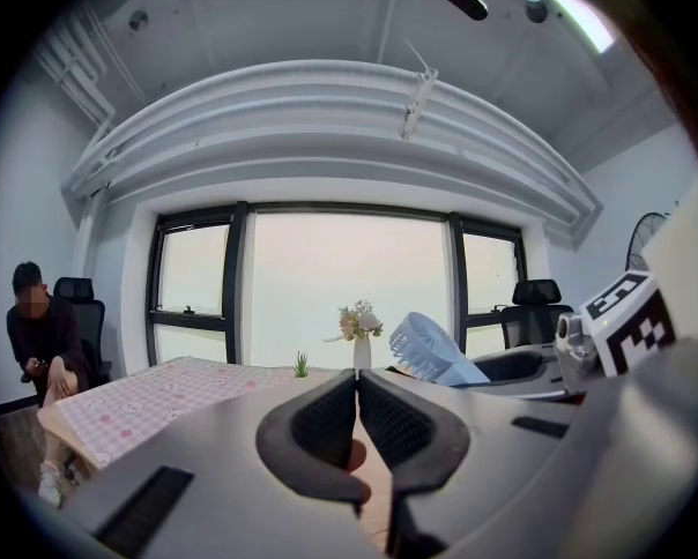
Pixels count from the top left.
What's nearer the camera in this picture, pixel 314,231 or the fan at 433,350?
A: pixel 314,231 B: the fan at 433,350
B: the fan at 433,350
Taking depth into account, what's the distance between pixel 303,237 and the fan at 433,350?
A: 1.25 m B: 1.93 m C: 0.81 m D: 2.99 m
A: 1.25 m
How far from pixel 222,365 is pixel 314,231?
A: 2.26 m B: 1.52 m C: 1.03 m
C: 1.03 m
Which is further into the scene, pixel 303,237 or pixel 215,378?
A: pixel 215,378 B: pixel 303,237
B: pixel 303,237
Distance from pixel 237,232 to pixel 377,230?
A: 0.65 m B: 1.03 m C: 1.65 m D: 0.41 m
B: 1.03 m
